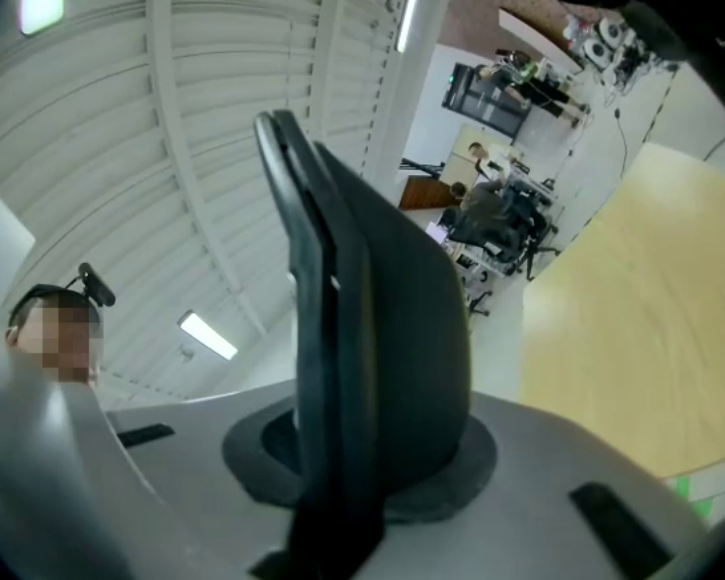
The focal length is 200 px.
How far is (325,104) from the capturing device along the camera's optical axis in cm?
146.1

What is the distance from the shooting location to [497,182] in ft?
4.69

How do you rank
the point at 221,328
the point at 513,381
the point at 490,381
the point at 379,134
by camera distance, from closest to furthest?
the point at 513,381 → the point at 490,381 → the point at 221,328 → the point at 379,134

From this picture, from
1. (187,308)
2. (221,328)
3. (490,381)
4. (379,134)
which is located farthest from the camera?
(379,134)

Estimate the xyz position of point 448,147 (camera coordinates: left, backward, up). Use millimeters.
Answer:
(-2852, -5443, 4674)

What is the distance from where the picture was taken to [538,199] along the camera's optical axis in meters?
1.66

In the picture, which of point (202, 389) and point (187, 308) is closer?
point (187, 308)

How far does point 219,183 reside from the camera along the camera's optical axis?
1.31 meters

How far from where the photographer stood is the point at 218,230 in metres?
1.55

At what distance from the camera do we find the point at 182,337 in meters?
1.69

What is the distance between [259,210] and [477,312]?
2.72m

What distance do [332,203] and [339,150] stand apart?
295.9 cm

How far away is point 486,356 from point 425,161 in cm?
634.6

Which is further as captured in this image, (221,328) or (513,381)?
(221,328)

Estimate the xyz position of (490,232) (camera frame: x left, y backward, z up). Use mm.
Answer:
(-1069, -1466, 466)

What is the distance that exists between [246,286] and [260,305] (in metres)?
0.62

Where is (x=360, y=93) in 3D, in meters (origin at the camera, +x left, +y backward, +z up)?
(0.024, -1.901, 2.498)

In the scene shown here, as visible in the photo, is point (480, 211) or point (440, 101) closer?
point (480, 211)

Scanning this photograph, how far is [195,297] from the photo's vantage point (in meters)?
1.70

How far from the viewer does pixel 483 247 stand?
5.333ft

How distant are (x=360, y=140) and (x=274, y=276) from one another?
2.44 m

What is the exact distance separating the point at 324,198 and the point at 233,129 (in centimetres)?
183.9

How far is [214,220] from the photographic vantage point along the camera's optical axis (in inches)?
57.73
